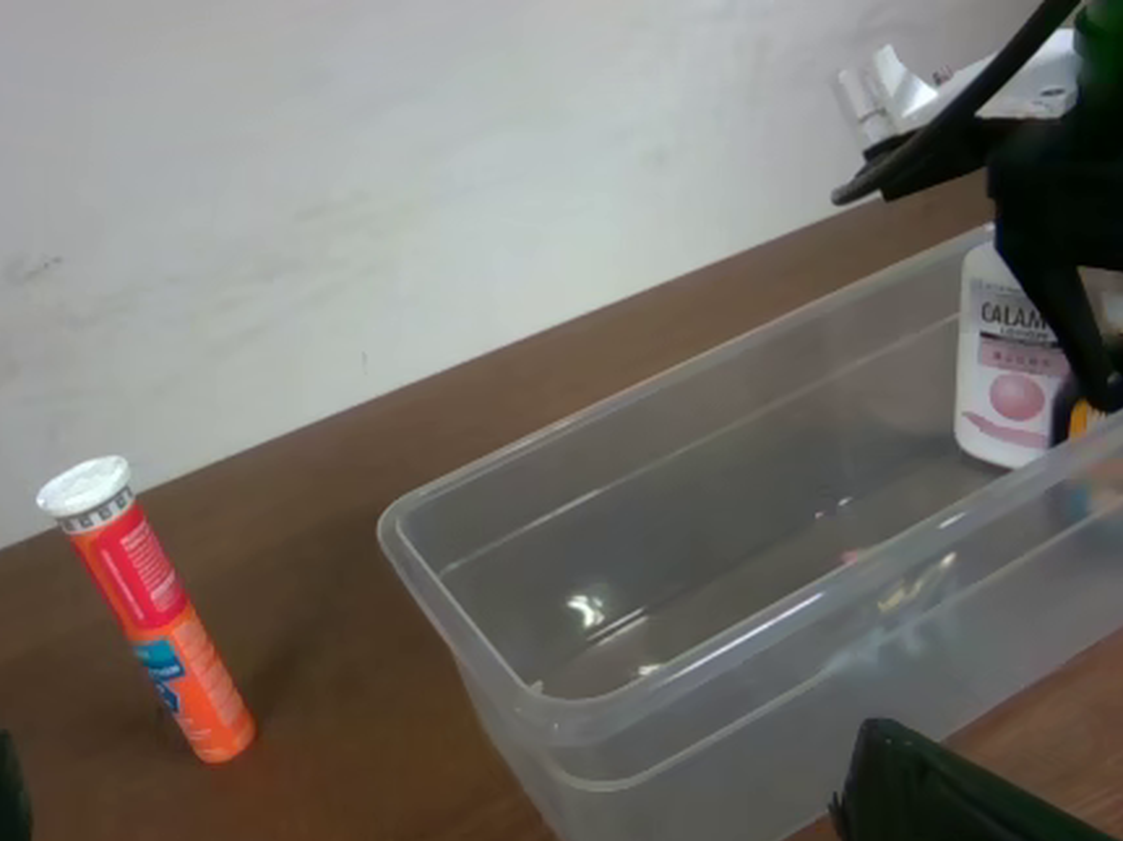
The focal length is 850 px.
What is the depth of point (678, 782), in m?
0.22
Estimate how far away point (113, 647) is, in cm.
45.2
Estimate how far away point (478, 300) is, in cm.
63.9
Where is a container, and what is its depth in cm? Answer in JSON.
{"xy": [733, 571], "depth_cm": 37.0}
